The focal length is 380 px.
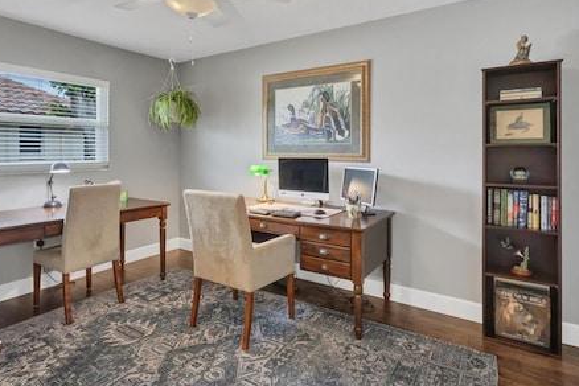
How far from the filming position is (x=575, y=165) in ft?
8.40

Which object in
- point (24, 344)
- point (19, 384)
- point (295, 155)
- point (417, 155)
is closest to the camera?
point (19, 384)

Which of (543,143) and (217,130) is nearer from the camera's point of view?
(543,143)

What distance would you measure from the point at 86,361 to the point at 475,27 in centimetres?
337

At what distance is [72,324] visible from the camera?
2.60 m

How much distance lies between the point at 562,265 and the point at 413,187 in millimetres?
1023

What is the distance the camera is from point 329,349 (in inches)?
96.6

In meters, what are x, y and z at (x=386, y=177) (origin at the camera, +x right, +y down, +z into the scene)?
(0.78, -0.14, 3.20)

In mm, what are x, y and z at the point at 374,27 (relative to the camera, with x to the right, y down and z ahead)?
(701, -1392, 3138)

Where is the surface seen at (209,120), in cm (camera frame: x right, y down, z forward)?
(-92, -83, 421)

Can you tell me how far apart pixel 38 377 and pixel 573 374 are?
9.58ft

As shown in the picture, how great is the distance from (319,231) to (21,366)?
195 cm

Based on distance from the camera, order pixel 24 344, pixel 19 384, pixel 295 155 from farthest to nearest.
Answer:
pixel 295 155
pixel 24 344
pixel 19 384

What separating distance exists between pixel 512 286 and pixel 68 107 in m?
3.85

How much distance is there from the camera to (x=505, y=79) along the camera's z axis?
2.68m

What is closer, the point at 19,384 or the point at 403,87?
the point at 19,384

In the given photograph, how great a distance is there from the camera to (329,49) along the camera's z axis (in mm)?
3375

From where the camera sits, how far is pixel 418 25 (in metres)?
2.96

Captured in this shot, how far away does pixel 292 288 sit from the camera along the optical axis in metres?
2.80

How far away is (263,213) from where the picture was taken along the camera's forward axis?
9.85ft

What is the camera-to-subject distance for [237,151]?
13.3 feet

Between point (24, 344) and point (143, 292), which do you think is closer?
point (24, 344)

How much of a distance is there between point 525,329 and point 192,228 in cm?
220
